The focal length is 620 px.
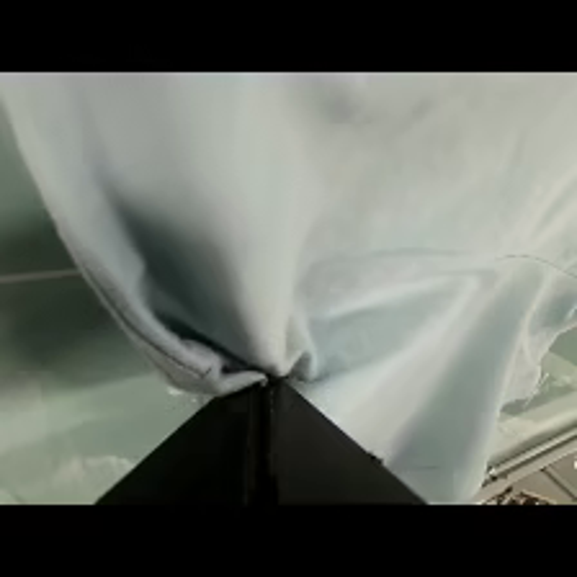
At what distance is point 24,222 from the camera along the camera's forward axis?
11.6 cm

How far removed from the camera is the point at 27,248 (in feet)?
0.393

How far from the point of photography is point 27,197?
0.372 feet

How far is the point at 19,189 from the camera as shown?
0.112 meters
